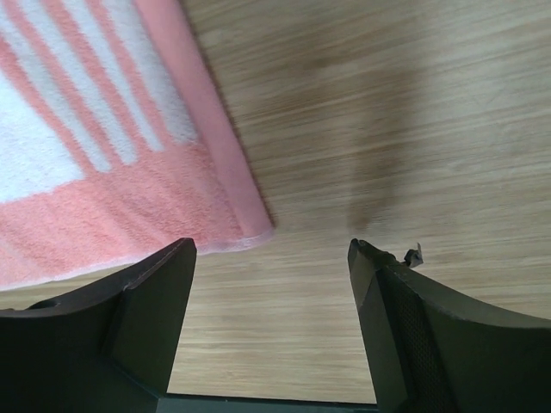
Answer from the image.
(1) lateral delta fingertips to the striped towel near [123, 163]
Report lengths in cm. Count right as positive.
Solution: -7.1
(2) How far does the TCP still need to travel forward to reach the level of the striped towel (cm)?
Solution: 3.6
